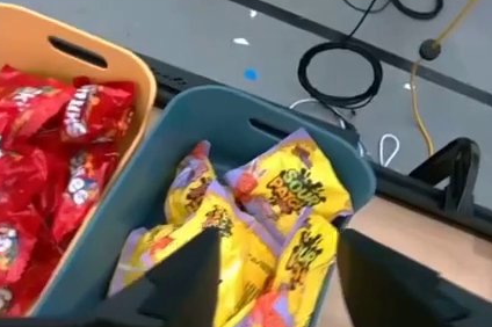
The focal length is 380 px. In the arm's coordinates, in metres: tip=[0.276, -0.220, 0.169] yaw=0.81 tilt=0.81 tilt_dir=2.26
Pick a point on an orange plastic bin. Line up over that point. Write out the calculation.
Orange plastic bin: at (0, 16)
Spot straight below the gripper: (235, 301)
Error right in the image: about -0.167 m
Error up in the image: about 0.177 m
Image right, in the arm's axes = (cos(yaw), sin(yaw)) = (cos(0.81), sin(0.81)) = (0.689, 0.724)
Image up, in the arm's axes = (-sin(yaw), cos(yaw)) = (-0.724, 0.689)
Move = error right * image right + error up * image up = -0.167 * (0.689, 0.724) + 0.177 * (-0.724, 0.689) = (-0.243, 0.001) m
Target = tip + move = (0.276, -0.220) + (-0.243, 0.001) = (0.033, -0.219) m
Distance to move = sqrt((-0.243)^2 + 0.001^2) = 0.243 m
Lined up before the move (within 0.02 m)? 0.243 >= 0.02, so no
